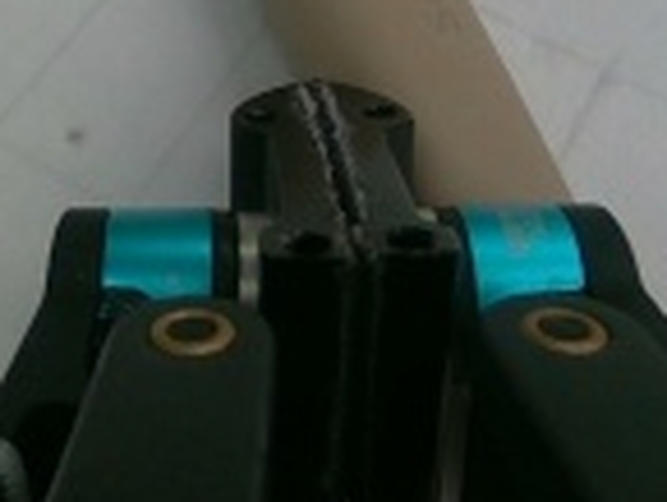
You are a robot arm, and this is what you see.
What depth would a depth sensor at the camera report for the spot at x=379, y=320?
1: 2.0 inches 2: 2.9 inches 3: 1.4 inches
2

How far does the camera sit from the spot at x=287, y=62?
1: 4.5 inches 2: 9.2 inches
1

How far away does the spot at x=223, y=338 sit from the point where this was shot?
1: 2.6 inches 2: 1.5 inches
1

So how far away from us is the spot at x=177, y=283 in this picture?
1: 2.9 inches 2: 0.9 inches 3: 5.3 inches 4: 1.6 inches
1

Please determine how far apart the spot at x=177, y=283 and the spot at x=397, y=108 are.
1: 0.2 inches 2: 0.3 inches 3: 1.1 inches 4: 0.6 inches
3

